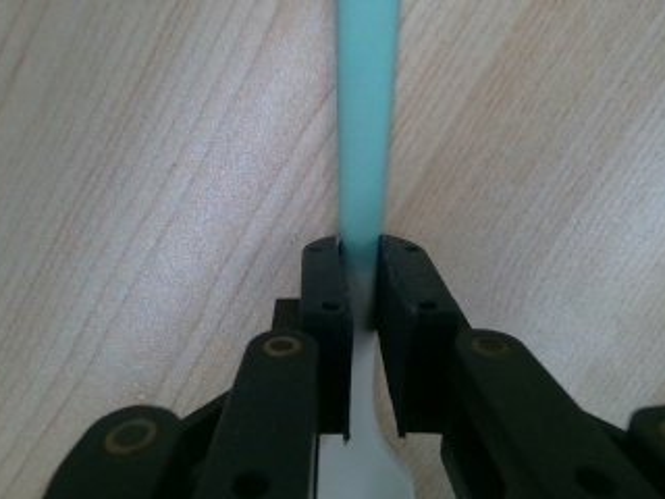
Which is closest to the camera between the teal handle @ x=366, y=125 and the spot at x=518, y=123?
the teal handle @ x=366, y=125
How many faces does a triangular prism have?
Five
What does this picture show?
A black gripper holds a slender teal and white object over a light wood-grain surface.
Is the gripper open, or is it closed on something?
Closed on an object
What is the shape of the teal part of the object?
Long and narrow
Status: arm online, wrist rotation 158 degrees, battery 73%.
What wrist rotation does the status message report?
158 degrees
